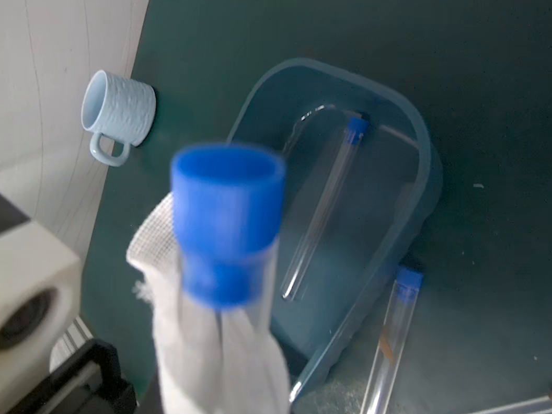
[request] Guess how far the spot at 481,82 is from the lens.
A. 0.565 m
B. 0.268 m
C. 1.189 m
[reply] B
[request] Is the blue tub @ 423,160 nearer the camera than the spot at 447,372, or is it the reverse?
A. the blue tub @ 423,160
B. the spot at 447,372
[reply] A
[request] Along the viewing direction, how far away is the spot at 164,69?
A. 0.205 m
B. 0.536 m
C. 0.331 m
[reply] B
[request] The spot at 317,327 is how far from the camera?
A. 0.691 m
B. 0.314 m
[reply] B
